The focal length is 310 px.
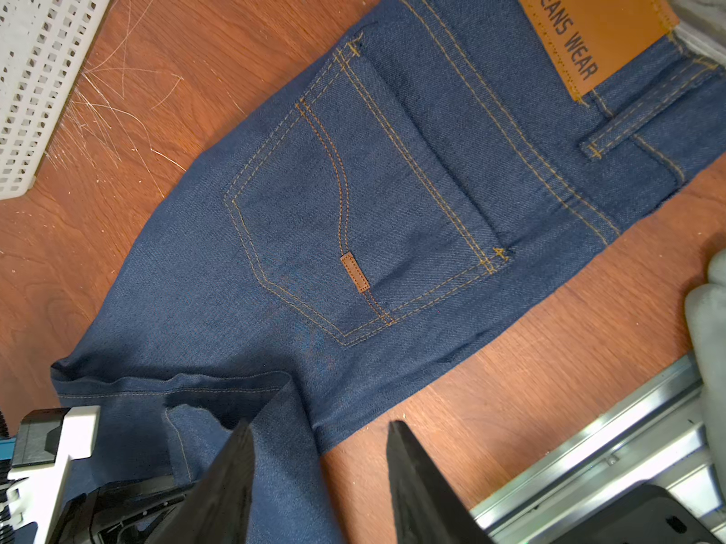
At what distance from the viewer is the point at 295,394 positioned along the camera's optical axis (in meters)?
0.236

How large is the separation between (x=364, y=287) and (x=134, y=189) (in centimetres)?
24.1

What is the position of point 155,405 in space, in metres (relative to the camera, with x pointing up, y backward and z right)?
(-0.121, -0.273, -0.200)

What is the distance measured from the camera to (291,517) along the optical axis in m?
0.221

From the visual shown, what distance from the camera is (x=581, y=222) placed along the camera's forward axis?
7.18 inches

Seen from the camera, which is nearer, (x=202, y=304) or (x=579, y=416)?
(x=579, y=416)

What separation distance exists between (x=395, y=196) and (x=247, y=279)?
131mm

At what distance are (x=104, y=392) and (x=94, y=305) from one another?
0.086 metres

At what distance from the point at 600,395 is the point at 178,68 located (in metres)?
0.396

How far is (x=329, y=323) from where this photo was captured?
0.234 meters

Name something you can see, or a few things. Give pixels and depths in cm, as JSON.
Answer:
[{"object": "back pocket", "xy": [351, 225], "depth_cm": 21.9}, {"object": "bare wooden table", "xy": [516, 376], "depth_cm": 22.6}]

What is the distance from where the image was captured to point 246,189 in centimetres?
21.5

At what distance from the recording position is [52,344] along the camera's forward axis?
1.007 feet

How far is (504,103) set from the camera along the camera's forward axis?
0.183 metres

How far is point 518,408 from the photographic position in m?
0.228

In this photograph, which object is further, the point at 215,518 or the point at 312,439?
the point at 312,439

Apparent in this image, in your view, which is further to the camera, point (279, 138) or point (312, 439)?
point (312, 439)

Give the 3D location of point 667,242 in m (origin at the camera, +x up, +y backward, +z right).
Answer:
(0.016, -0.206, 0.176)
